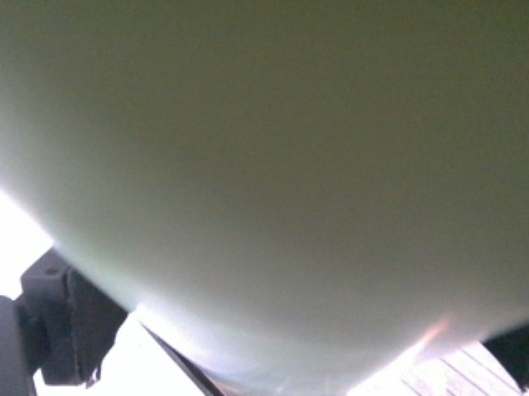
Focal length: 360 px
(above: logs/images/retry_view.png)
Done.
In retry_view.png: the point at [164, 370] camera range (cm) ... 16.8
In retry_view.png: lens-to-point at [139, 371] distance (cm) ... 16.8
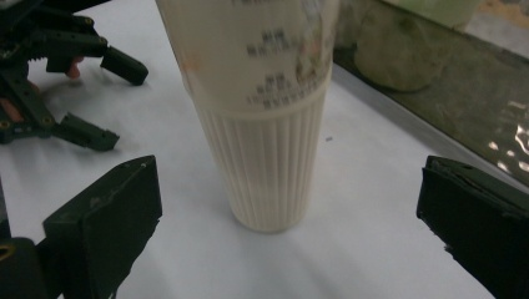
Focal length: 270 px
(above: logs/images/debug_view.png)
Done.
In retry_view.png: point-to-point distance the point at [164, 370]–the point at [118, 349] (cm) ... 2.6
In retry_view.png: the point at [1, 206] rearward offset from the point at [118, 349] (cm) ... 4.5
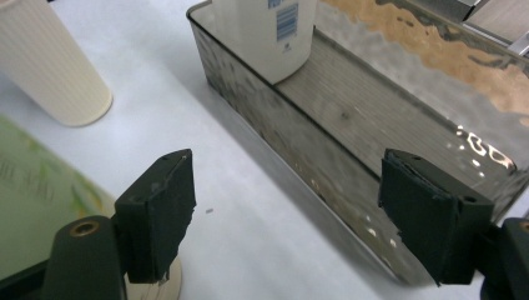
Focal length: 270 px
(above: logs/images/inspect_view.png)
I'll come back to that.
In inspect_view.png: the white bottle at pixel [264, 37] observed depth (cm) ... 22.2
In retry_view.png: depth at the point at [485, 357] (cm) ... 17.1
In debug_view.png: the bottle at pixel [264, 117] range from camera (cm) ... 10.3
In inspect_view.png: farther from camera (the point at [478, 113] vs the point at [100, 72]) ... point at [100, 72]
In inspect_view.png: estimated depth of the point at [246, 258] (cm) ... 19.4
